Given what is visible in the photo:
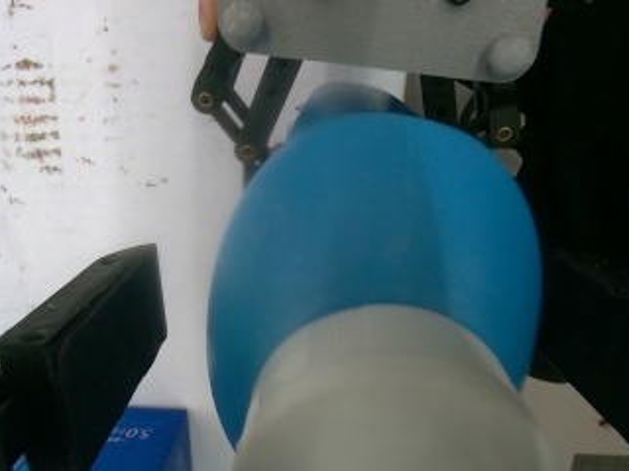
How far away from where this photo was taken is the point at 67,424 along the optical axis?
2.53 inches

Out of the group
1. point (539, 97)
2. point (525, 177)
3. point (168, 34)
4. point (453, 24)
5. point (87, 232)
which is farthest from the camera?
point (525, 177)

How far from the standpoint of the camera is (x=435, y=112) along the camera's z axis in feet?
0.462

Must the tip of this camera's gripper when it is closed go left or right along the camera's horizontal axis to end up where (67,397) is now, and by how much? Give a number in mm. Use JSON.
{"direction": "left", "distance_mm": 45}

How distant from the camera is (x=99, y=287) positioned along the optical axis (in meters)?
0.077

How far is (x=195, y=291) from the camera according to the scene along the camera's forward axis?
1.027 ft

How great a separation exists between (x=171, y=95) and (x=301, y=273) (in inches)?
9.30

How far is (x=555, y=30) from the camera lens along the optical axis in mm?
339

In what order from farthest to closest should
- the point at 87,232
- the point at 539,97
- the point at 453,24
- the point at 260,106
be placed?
the point at 539,97 → the point at 87,232 → the point at 260,106 → the point at 453,24

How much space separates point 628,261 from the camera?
0.344m

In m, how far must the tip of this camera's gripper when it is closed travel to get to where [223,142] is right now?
0.194

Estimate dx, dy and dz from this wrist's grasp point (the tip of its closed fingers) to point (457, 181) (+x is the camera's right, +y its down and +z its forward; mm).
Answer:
(20, -18, -31)

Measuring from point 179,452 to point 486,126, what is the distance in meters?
0.312

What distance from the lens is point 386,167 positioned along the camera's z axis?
82 mm

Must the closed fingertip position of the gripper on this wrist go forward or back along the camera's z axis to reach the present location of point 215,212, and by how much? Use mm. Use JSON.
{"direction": "forward", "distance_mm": 182}

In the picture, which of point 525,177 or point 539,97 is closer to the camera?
point 539,97

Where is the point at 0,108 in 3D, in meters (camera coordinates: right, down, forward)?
(-0.207, -0.084, 0.275)

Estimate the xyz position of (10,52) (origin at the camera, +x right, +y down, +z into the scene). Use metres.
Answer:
(-0.193, -0.117, 0.265)

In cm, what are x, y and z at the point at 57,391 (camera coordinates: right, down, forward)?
(-3.8, 2.3, 6.2)

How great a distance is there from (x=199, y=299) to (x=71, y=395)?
0.256 m

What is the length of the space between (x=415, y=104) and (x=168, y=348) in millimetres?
253

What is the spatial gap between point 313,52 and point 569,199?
0.352 meters

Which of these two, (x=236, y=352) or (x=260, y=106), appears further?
(x=260, y=106)

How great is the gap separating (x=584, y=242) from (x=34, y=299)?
0.444 m

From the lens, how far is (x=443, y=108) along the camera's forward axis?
0.140m

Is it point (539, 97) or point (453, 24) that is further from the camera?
point (539, 97)

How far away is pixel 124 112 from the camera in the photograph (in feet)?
0.905
